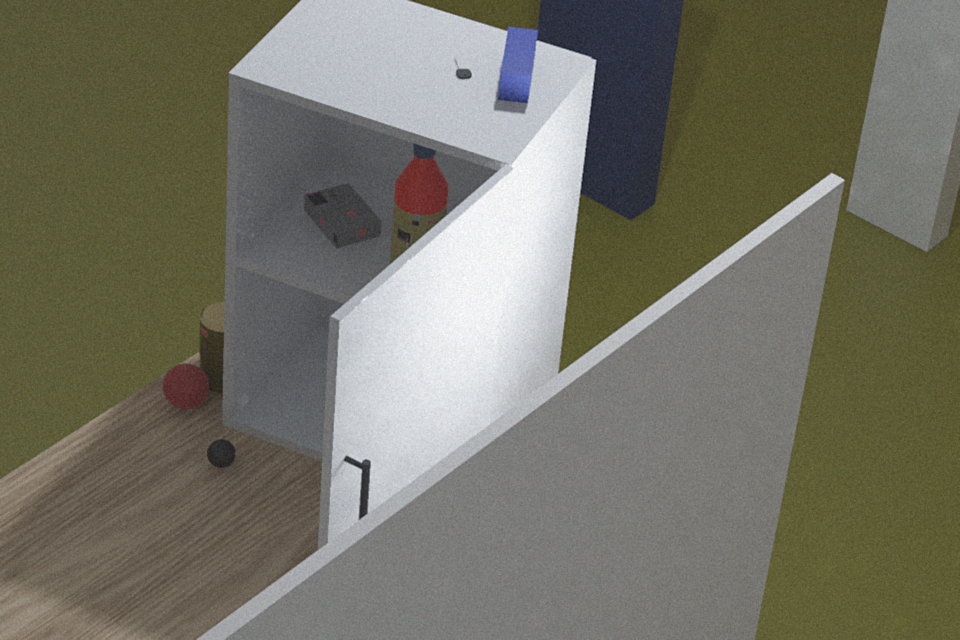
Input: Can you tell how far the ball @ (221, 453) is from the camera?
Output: 3.73 metres from the camera.
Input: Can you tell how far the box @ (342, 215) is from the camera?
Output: 3.67 metres from the camera.
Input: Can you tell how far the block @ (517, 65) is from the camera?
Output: 3.44 metres from the camera.
